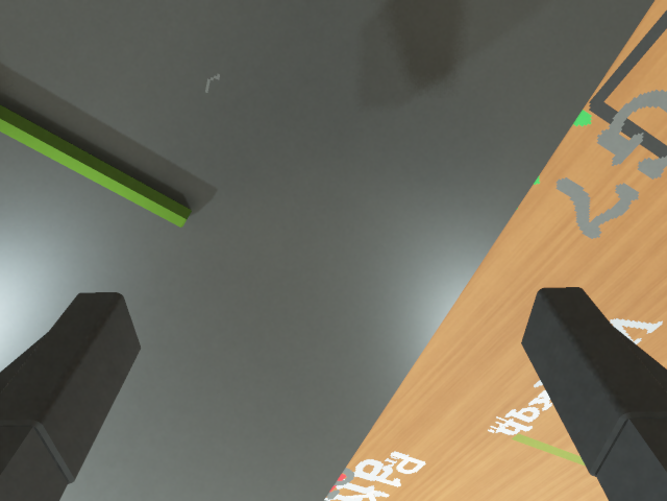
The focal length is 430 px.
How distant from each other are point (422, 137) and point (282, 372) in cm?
8.9

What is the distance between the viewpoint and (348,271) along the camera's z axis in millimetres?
123

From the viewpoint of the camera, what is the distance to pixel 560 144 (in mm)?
104

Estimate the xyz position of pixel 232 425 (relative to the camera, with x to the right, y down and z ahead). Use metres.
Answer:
(-0.038, 0.065, 0.161)

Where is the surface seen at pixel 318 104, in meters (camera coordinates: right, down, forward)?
(-0.003, -0.033, 0.098)

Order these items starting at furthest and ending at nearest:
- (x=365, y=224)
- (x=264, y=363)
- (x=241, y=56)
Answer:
(x=264, y=363) → (x=365, y=224) → (x=241, y=56)

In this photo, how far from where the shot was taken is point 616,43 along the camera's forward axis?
0.092 meters

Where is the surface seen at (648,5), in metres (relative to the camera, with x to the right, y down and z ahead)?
(0.064, -0.050, 0.088)

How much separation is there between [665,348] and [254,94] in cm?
15.1

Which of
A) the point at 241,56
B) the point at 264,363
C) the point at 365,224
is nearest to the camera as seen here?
the point at 241,56

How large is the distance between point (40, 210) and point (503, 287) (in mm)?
129

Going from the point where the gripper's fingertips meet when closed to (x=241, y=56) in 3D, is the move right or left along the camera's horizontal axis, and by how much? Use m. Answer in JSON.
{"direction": "left", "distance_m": 0.019}

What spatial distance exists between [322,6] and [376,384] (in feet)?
0.379

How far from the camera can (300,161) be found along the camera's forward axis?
4.13 inches

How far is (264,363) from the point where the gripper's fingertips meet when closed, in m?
0.065

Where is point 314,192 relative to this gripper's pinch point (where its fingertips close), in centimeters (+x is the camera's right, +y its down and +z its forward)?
(-0.4, -2.9, 2.2)

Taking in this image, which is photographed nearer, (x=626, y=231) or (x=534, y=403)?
(x=626, y=231)

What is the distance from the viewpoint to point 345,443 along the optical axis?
0.168 meters

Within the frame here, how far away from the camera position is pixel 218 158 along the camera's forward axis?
10.4 cm

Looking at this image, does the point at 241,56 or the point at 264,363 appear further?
the point at 264,363

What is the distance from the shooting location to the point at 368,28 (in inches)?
3.52

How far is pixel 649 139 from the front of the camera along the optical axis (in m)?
0.104

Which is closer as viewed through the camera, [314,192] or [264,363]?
[314,192]

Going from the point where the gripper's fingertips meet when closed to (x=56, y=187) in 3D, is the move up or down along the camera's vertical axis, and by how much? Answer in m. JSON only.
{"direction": "up", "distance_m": 0.030}

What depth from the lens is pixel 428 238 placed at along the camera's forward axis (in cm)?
11.7

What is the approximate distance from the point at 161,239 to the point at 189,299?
21mm

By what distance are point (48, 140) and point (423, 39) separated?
86 mm
